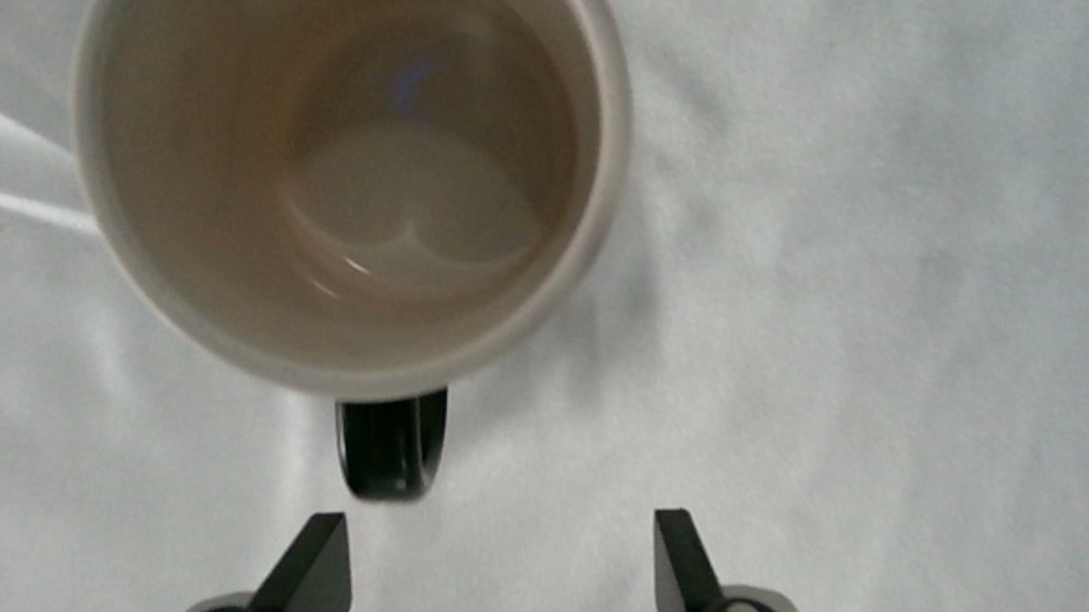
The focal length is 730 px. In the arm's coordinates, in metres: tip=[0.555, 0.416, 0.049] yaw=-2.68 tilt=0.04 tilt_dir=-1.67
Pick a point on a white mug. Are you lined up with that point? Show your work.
White mug: at (346, 117)
Where the gripper would land: (506, 466)
Gap right in the image ≈ -0.041 m
Gap up in the image ≈ 0.100 m
Image right, in the arm's axes = (cos(yaw), sin(yaw)) = (cos(-2.68), sin(-2.68)) = (-0.895, -0.445)
Image up, in the arm's axes = (-sin(yaw), cos(yaw)) = (0.445, -0.895)
Move = gap right * image right + gap up * image up = -0.041 * (-0.895, -0.445) + 0.100 * (0.445, -0.895) = (0.081, -0.071) m
Target = tip + move = (0.555, 0.416) + (0.081, -0.071) = (0.636, 0.345) m
Distance to move = sqrt(0.081^2 + (-0.071)^2) = 0.108 m
Lined up (within 0.02 m)? 0.108 >= 0.02, so no
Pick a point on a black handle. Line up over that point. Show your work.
Black handle: at (389, 445)
Where the gripper would land: (506, 466)
Gap right in the image ≈ -0.024 m
Gap up in the image ≈ 0.022 m
Image right, in the arm's axes = (cos(yaw), sin(yaw)) = (cos(-2.68), sin(-2.68)) = (-0.895, -0.445)
Image up, in the arm's axes = (-sin(yaw), cos(yaw)) = (0.445, -0.895)
Move = gap right * image right + gap up * image up = -0.024 * (-0.895, -0.445) + 0.022 * (0.445, -0.895) = (0.031, -0.009) m
Target = tip + move = (0.555, 0.416) + (0.031, -0.009) = (0.586, 0.407) m
Distance to move = sqrt(0.031^2 + (-0.009)^2) = 0.032 m
Lined up before moving (within 0.02 m)? 0.032 >= 0.02, so no
